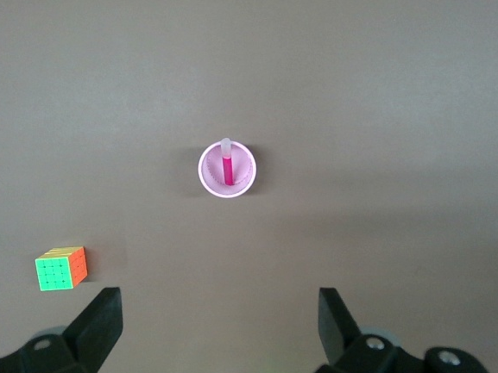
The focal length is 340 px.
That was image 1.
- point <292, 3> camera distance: 57.3 centimetres
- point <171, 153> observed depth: 60.9 centimetres
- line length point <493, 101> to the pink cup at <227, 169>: 49.7 centimetres
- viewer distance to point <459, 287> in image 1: 66.2 centimetres
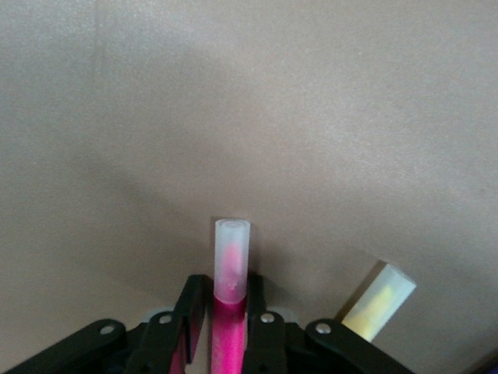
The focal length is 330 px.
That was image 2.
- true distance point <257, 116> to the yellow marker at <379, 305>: 10.3 centimetres
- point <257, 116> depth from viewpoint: 13.8 centimetres
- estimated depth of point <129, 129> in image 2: 13.9 centimetres
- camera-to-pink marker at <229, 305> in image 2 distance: 14.2 centimetres
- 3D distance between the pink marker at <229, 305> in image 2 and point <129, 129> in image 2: 8.8 centimetres
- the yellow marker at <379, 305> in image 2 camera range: 15.1 centimetres
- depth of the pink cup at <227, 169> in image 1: 56.1 centimetres
